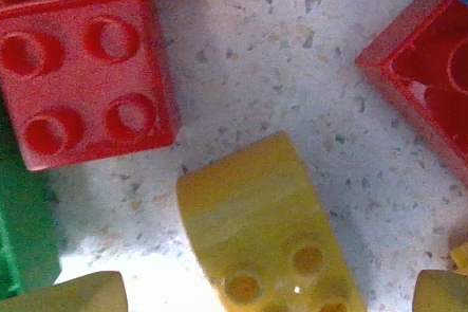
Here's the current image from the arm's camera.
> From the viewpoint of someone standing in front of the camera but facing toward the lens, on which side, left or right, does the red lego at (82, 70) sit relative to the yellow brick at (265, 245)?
right
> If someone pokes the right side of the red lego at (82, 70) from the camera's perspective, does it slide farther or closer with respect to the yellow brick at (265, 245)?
farther
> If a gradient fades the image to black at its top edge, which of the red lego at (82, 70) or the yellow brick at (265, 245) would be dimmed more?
the red lego
